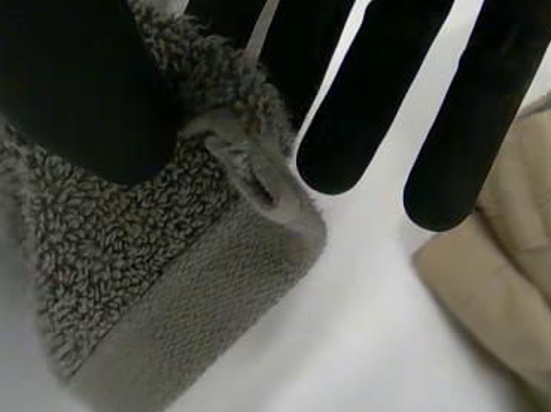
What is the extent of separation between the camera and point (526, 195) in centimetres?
26.4

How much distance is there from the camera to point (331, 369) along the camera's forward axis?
0.234 meters

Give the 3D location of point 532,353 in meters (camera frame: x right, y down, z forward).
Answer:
(0.110, 0.063, 0.253)

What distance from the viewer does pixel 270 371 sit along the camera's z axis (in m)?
0.221

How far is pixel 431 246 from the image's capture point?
282 millimetres

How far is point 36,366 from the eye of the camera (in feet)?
0.597

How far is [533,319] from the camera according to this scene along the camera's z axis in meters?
0.256

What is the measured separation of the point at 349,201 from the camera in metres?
0.281

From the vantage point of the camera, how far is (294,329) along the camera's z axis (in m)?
0.234

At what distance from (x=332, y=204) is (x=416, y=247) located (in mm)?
47

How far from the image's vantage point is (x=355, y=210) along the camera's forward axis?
28.0 cm

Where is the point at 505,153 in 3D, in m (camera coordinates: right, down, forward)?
(0.104, -0.024, 0.269)

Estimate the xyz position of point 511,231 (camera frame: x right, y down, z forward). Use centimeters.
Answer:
(10.7, 1.2, 27.0)

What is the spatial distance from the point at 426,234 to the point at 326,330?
0.084m
